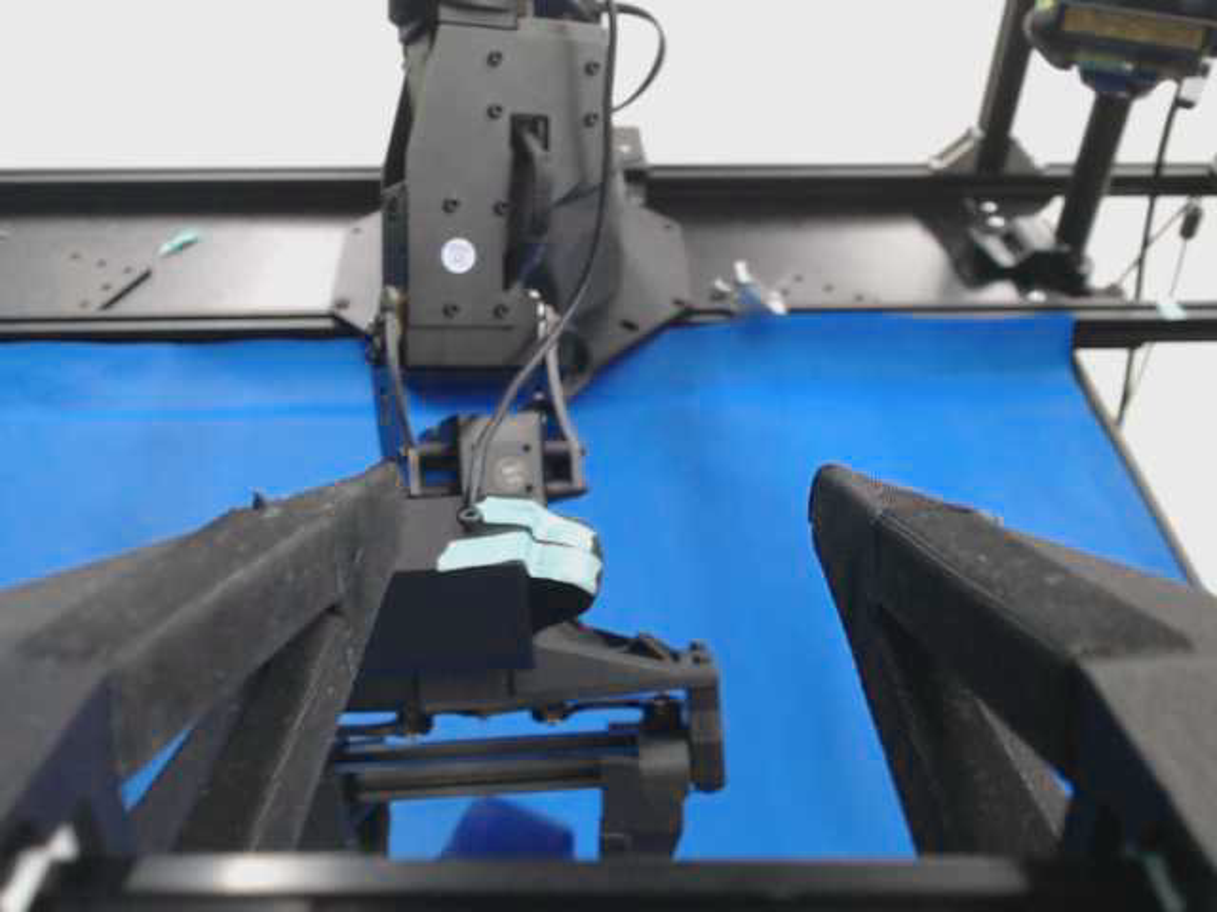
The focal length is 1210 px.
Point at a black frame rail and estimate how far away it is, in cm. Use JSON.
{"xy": [193, 190], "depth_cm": 80.3}
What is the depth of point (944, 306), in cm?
71.0
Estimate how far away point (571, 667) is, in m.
0.322
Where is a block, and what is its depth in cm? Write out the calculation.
Location: (504, 836)
Opposite edges: (455, 829), (571, 829)
Apparent size = 571 - 455 = 116 px
Actual size ~ 4.5 cm
Depth = focal length * actual size / apparent size = 1210 * 4.5 / 116 = 46.9 cm
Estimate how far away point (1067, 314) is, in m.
0.679
